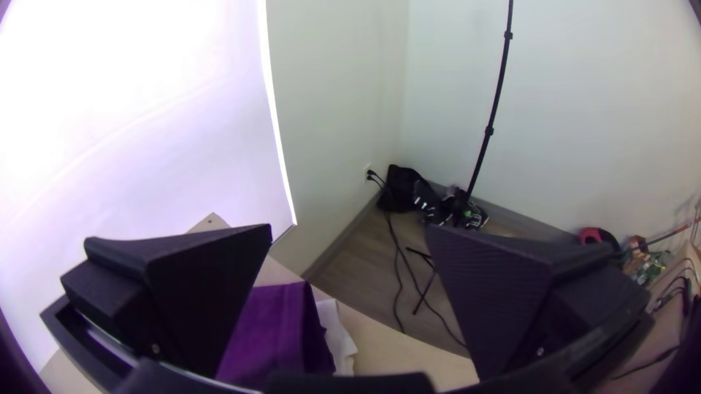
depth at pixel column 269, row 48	579 millimetres
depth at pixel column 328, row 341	245 millimetres
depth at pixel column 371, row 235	1503 millimetres
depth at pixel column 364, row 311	1102 millimetres
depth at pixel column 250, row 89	583 millimetres
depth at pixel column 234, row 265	72 millimetres
